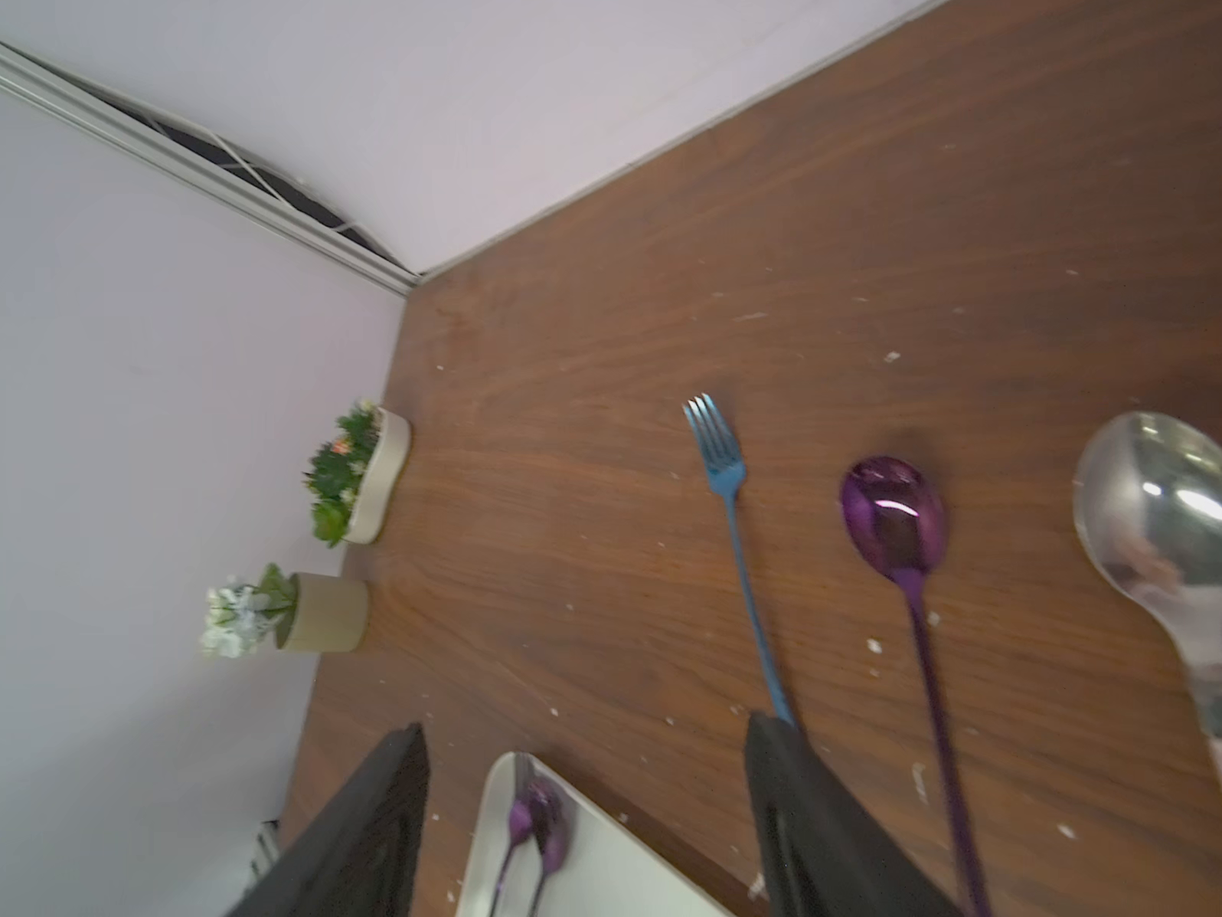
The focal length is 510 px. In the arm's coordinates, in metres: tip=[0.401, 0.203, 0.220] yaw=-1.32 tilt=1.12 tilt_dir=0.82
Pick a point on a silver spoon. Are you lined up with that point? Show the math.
Silver spoon: pixel (1169, 508)
Where the gripper would land, going straight down: (906, 723)
Gap right in the image ≈ 0.094 m
Gap up in the image ≈ 0.062 m
Image right, in the arm's axes = (cos(yaw), sin(yaw)) = (cos(-1.32), sin(-1.32)) = (0.248, -0.969)
Image up, in the arm's axes = (-sin(yaw), cos(yaw)) = (0.969, 0.248)
Move = gap right × image right + gap up × image up = 0.094 × (0.248, -0.969) + 0.062 × (0.969, 0.248) = (0.083, -0.076) m
New position = tip + move = (0.401, 0.203) + (0.083, -0.076) = (0.484, 0.127) m
Length of the move = √(0.083² + (-0.076)²) = 0.113 m
Lined up (within 0.02 m)? 0.113 ≥ 0.02, so no
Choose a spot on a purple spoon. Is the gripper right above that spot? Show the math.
Purple spoon: pixel (891, 515)
Where the gripper would land, going straight down: (906, 723)
Gap right in the image ≈ 0.017 m (measured in the arm's xy plane; from this camera angle, the point appears left of the landing spot)
Gap up in the image ≈ 0.076 m
Image right, in the arm's axes = (cos(yaw), sin(yaw)) = (cos(-1.32), sin(-1.32)) = (0.248, -0.969)
Image up, in the arm's axes = (-sin(yaw), cos(yaw)) = (0.969, 0.248)
Move = gap right × image right + gap up × image up = 0.017 × (0.248, -0.969) + 0.076 × (0.969, 0.248) = (0.078, 0.002) m
New position = tip + move = (0.401, 0.203) + (0.078, 0.002) = (0.479, 0.205) m
Length of the move = √(0.078² + 0.002²) = 0.078 m
Lined up (within 0.02 m)? 0.078 ≥ 0.02, so no
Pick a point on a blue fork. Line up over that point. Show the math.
Blue fork: pixel (725, 492)
Where the gripper would land, going straight down: (906, 723)
Gap right in the image ≈ -0.067 m
Gap up in the image ≈ 0.111 m
Image right, in the arm's axes = (cos(yaw), sin(yaw)) = (cos(-1.32), sin(-1.32)) = (0.248, -0.969)
Image up, in the arm's axes = (-sin(yaw), cos(yaw)) = (0.969, 0.248)
Move = gap right × image right + gap up × image up = -0.067 × (0.248, -0.969) + 0.111 × (0.969, 0.248) = (0.091, 0.092) m
New position = tip + move = (0.401, 0.203) + (0.091, 0.092) = (0.492, 0.295) m
Length of the move = √(0.091² + 0.092²) = 0.129 m
Lined up before moving (within 0.02 m)? 0.129 ≥ 0.02, so no
